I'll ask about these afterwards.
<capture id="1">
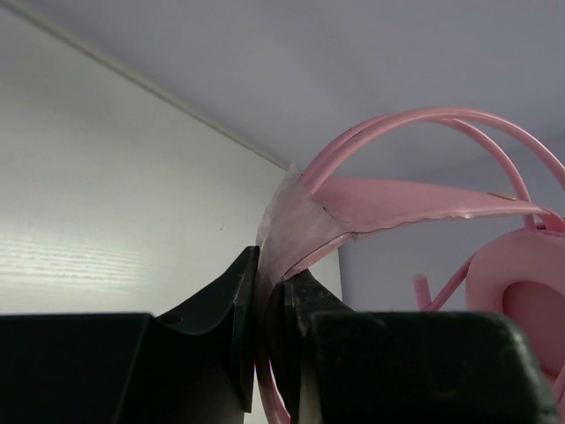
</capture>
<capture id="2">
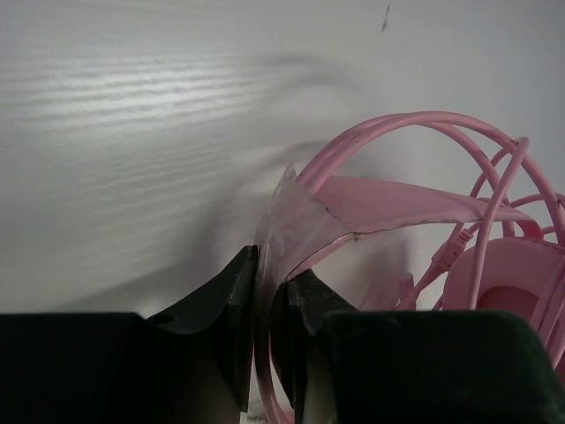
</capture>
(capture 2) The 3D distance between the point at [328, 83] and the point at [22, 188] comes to 5.8 inches.
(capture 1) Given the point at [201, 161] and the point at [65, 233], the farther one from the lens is the point at [201, 161].
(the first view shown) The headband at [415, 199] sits 5.5 inches from the camera.
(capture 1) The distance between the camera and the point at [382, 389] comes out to 1.2 inches.
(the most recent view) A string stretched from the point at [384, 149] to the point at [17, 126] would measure 7.4 inches.
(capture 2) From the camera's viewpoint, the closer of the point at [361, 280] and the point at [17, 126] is the point at [17, 126].
